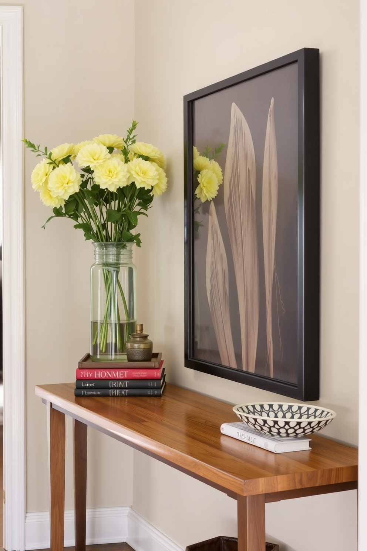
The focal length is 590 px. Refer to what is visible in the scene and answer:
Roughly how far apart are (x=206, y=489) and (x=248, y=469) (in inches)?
37.7

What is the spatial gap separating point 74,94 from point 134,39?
40 cm

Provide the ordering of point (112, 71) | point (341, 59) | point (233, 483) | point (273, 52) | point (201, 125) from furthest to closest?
point (112, 71) → point (201, 125) → point (273, 52) → point (341, 59) → point (233, 483)

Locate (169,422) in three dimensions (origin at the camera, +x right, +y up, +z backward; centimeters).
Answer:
(-4, -41, -166)

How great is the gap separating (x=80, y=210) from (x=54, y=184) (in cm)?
18

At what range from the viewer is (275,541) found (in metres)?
1.72

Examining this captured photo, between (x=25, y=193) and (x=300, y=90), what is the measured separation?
1582 millimetres

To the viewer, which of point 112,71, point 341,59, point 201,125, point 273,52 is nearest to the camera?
point 341,59

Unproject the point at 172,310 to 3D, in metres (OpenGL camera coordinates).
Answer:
(-0.05, -0.14, -2.40)

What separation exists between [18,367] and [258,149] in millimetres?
1594

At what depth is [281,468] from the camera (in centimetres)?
123

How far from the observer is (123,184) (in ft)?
6.94

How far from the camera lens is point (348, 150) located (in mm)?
1427

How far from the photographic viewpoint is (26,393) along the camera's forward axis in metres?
2.72

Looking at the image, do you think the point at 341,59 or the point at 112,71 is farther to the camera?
the point at 112,71

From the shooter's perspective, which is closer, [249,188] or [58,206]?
[249,188]

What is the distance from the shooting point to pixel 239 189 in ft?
5.99

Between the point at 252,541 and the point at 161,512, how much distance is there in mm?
1377

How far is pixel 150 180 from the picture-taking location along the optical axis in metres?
2.15

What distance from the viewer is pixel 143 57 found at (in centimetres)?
269

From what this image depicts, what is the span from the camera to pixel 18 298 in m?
2.71

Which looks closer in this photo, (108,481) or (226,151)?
(226,151)

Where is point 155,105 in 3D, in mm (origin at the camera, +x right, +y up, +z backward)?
(-121, 737, -2551)
